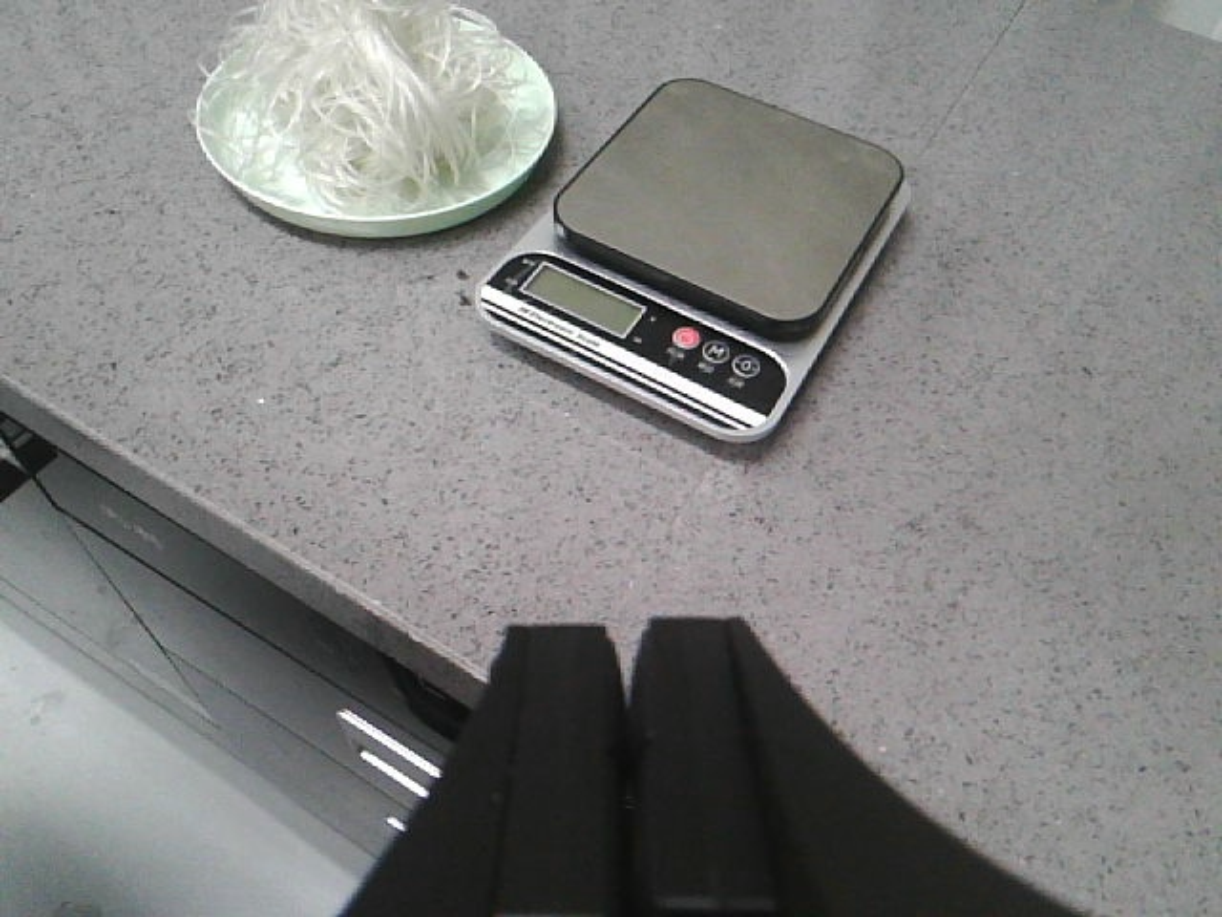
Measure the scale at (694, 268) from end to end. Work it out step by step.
Physical size ~ 14.2 cm
Edges: (577, 173), (835, 325)
Apparent size = sqrt((835 - 577)**2 + (325 - 173)**2) = 299 px
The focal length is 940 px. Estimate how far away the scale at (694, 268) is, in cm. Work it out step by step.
Distance = focal length * physical size / apparent size = 940 * 14.2 / 299 = 44.6 cm
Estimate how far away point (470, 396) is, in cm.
41.2
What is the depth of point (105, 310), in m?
0.43
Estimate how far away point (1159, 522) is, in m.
0.40
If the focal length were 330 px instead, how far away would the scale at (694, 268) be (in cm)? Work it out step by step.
Distance = focal length * physical size / apparent size = 330 * 14.2 / 299 = 15.7 cm
